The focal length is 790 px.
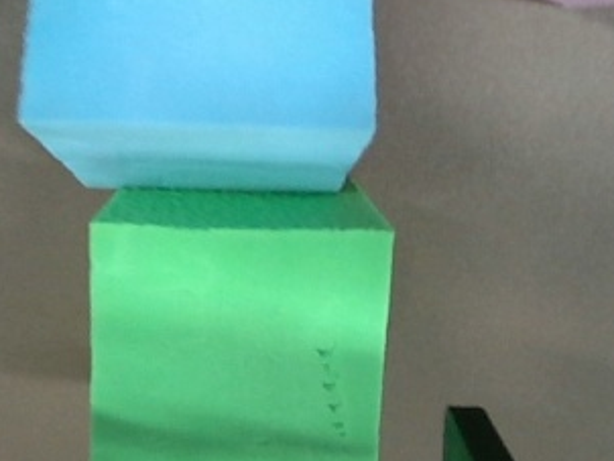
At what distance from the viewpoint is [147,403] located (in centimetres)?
15.0

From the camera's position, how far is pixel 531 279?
22.6 cm

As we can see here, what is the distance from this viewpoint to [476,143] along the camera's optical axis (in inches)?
8.47

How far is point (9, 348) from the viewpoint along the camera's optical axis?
220 millimetres

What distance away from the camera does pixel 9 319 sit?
218mm

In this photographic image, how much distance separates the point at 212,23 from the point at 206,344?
59 mm

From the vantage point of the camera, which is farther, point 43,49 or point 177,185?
point 177,185

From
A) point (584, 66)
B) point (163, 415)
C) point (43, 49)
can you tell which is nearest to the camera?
point (43, 49)

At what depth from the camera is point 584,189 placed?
0.724ft

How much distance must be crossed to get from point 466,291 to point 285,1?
0.387 feet

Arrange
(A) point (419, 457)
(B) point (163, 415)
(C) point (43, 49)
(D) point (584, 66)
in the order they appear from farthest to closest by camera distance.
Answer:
1. (A) point (419, 457)
2. (D) point (584, 66)
3. (B) point (163, 415)
4. (C) point (43, 49)

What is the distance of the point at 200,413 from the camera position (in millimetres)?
151

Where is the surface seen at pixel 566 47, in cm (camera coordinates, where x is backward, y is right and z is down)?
(-21.0, 6.9, -4.9)

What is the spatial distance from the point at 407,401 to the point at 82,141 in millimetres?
134

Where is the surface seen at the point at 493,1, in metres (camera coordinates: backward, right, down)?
(-0.206, 0.049, -0.061)

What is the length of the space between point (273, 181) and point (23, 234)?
0.084 metres

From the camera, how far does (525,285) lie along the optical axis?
22.6 centimetres

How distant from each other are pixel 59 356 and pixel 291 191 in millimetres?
94

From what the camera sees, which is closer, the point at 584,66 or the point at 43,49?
the point at 43,49

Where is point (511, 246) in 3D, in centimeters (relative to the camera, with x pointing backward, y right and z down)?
(-22.3, 5.6, 0.4)

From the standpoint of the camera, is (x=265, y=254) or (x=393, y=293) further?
(x=393, y=293)

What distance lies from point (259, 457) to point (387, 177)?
90 millimetres

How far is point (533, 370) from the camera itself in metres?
0.233
